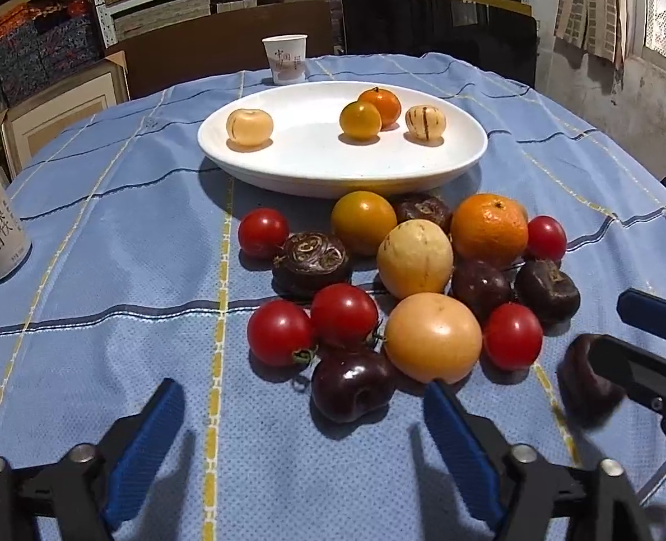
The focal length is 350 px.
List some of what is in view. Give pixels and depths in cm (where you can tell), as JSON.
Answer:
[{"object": "blue checked tablecloth", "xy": [84, 344], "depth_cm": 15.8}, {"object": "white oval plate", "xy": [308, 171]}, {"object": "big dimpled orange mandarin", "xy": [490, 229], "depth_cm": 17.3}, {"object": "dark shiny fruit", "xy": [353, 386], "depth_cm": 12.2}]

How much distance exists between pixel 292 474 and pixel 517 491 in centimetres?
8.8

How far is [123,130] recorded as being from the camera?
42.6 centimetres

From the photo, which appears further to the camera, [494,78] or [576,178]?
[494,78]

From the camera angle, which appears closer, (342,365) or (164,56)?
(342,365)

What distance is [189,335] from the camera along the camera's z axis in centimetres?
16.5

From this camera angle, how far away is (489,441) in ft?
0.241

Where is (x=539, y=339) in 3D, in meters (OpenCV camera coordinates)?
(0.095, 0.030, 0.135)

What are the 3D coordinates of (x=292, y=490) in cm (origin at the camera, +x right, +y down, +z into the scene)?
(-1.4, 8.3, 11.0)

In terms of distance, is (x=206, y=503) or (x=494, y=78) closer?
(x=206, y=503)

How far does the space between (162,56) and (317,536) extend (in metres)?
1.463

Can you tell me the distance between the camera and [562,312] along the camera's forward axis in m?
0.154

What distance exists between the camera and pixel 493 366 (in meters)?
0.149

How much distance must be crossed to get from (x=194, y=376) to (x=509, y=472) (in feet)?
0.449

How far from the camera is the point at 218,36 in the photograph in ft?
3.438

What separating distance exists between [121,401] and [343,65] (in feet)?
2.176

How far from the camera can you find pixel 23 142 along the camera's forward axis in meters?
0.923

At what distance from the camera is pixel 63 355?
15.2 cm
